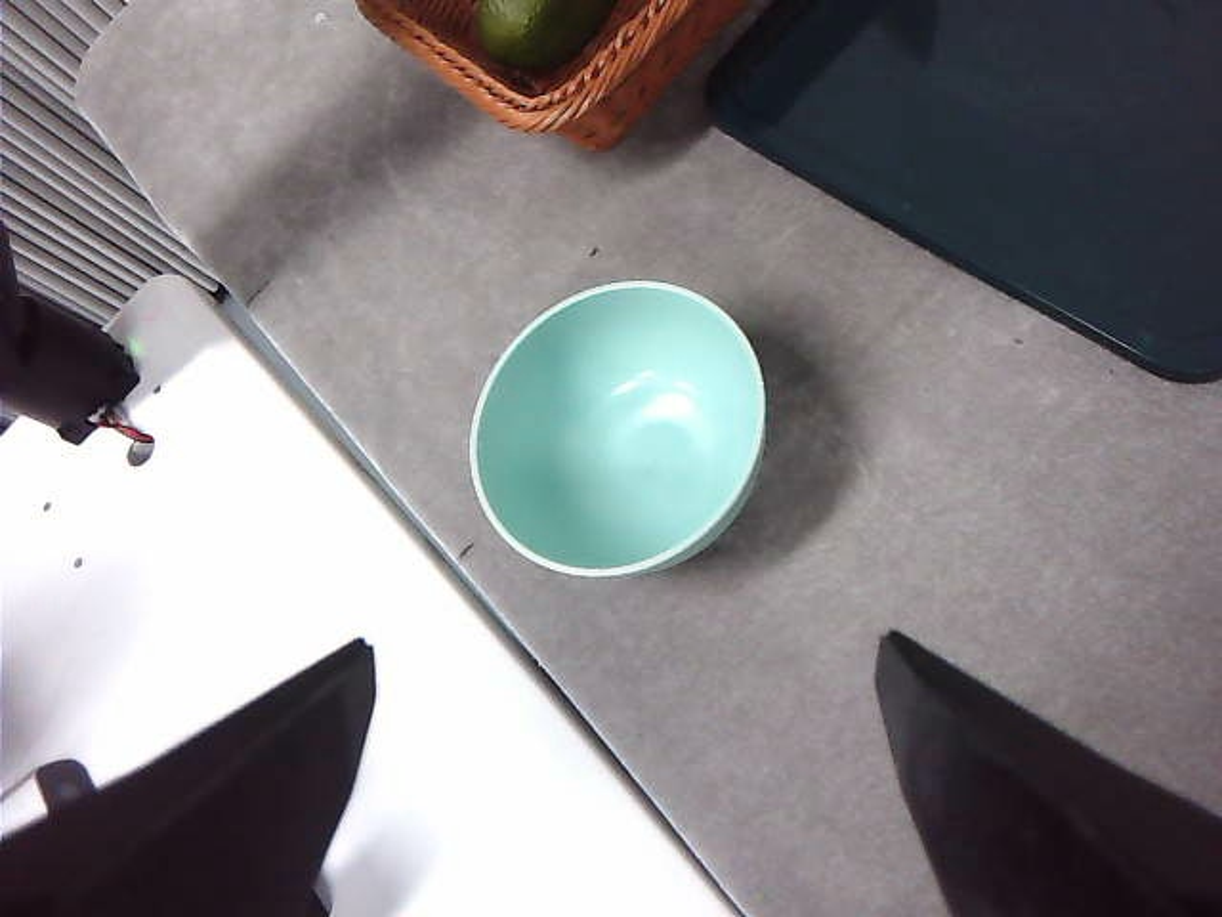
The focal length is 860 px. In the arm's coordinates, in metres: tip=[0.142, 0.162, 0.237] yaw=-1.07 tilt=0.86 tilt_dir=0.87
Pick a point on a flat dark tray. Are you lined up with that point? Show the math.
Flat dark tray: pixel (1032, 155)
Going straight down, the gripper lands at: (856, 771)
Error right in the image ~ 0.095 m
Error up in the image ~ 0.236 m
Image right, in the arm's axes = (cos(yaw), sin(yaw)) = (cos(-1.07), sin(-1.07)) = (0.480, -0.877)
Image up, in the arm's axes = (-sin(yaw), cos(yaw)) = (0.877, 0.480)
Move = error right * image right + error up * image up = 0.095 * (0.480, -0.877) + 0.236 * (0.877, 0.480) = (0.253, 0.030) m
Target = tip + move = (0.142, 0.162) + (0.253, 0.030) = (0.395, 0.192) m
Distance to move = sqrt(0.253**2 + 0.030**2) = 0.255 m
Lined up (within 0.02 m)? 0.255 >= 0.02, so no
